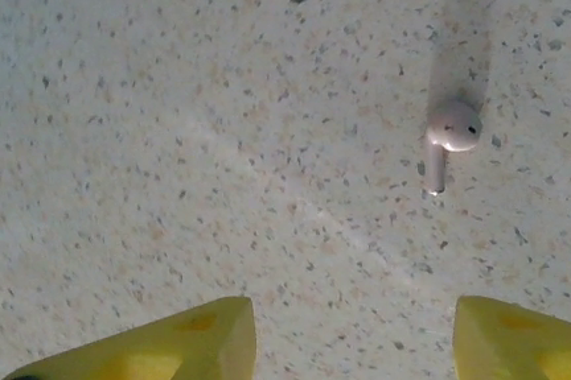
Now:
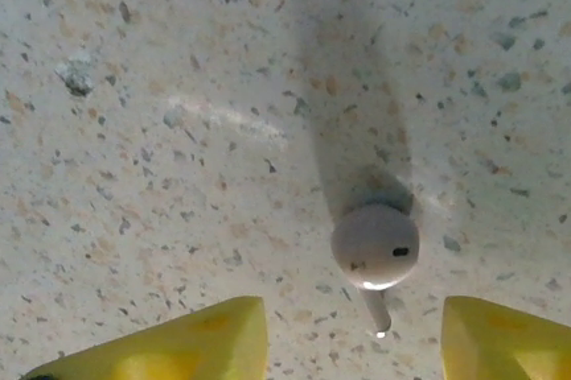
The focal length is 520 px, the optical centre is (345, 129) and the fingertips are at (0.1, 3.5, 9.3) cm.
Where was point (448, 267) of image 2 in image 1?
[490, 158]
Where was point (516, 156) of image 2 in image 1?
[548, 89]
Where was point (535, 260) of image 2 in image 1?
[543, 160]
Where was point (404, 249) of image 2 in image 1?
[473, 129]
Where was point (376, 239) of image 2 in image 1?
[458, 120]
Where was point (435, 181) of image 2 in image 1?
[498, 97]
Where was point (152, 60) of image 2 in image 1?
out of view
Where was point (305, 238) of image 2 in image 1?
[406, 122]
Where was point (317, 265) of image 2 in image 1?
[406, 144]
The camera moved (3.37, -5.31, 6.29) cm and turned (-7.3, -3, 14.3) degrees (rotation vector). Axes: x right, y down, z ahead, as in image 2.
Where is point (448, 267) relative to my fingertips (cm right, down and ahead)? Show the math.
Same point in image 1: (490, 158)
Lens distortion: small
Without the rotation = (490, 158) rotated by (7.3, 3, -14.3) degrees = (515, 51)
Shift in y = 51 - 267 = -216 px
Pixels from centre = 51 - 129 = -78 px
Depth = (focal length * move down - pixels from centre * move ahead) / shift = (520 * (-5.31) - (-78) * 6.29) / (-216) = (-2761.2 - (-490.62)) / (-216) = -2270.58 / (-216) = 10.5 cm
Right of the camera = (x - centre x) * depth / focal length = (448 - 345) * 10.5 / 520 = 2.1 cm
Down from the camera = (y - centre y) * depth / focal length = (267 - 129) * 10.5 / 520 = 2.8 cm
Offset = (right, down, depth) - fingertips = (2.1, 2.8, 10.5) - (0.1, 3.5, 9.3) = (2.0, -0.7, 1.2) cm
Between the fingers? maybe
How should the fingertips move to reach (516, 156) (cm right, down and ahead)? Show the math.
Same point in image 1: (548, 89)
Lens distortion: small
Without the rotation = (548, 89) rotated by (7.3, 3, -14.3) degrees = (560, -35)
Shift in y = -35 - 156 = -191 px
Pixels from centre = -35 - 129 = -164 px
Depth = (focal length * move down - pixels from centre * move ahead) / shift = (520 * (-5.31) - (-164) * 6.29) / (-191) = (-2761.2 - (-1031.56)) / (-191) = -1729.64 / (-191) = 9.1 cm
Right of the camera = (x - centre x) * depth / focal length = (516 - 345) * 9.1 / 520 = 3.0 cm
Down from the camera = (y - centre y) * depth / focal length = (156 - 129) * 9.1 / 520 = 0.5 cm
Offset = (right, down, depth) - fingertips = (3.0, 0.5, 9.1) - (0.1, 3.5, 9.3) = (2.9, -3.0, -0.2) cm
Between the fingers? no
